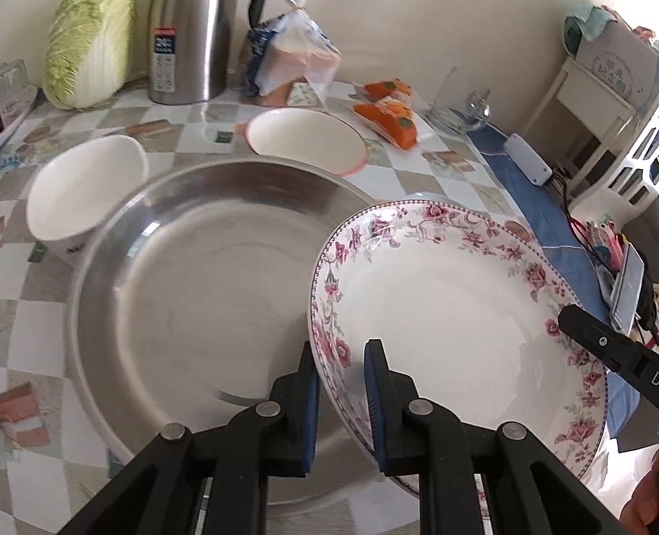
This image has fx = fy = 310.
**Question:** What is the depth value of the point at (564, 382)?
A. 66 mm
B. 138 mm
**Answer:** B.

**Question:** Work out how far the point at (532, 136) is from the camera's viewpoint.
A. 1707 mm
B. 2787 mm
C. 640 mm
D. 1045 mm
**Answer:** C.

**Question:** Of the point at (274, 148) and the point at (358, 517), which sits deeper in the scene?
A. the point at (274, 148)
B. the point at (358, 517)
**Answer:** A.

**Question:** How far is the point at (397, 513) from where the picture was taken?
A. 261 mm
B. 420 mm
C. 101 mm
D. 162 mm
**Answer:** D.

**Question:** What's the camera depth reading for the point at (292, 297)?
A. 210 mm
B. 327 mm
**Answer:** A.

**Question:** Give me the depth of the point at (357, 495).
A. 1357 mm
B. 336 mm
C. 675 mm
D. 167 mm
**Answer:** D.

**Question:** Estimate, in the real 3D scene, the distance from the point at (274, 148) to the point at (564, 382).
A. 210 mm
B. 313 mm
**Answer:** B.

